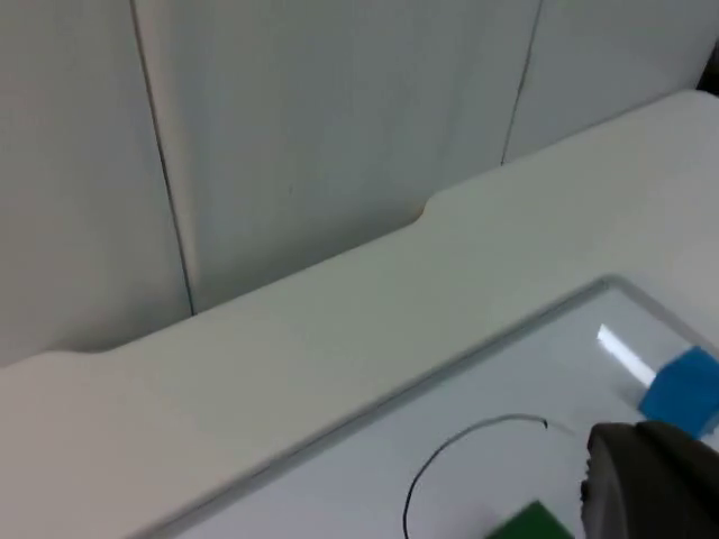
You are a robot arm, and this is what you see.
[request] What distance separates point [426, 116] from the camera? (Unit: meters)
[reply] 0.696
[request] Now determine: point [490, 230] or point [42, 75], which is farther from the camera?
[reply] point [490, 230]
[request] Is it point [544, 523] or point [340, 253] that's farther from the camera?
[reply] point [340, 253]
[request] Point [618, 20] or point [315, 133]: which one is farther away from the camera?
[reply] point [618, 20]
[request] what is distance between point [544, 523] and point [426, 116]
(Unit: meters)
[reply] 0.415
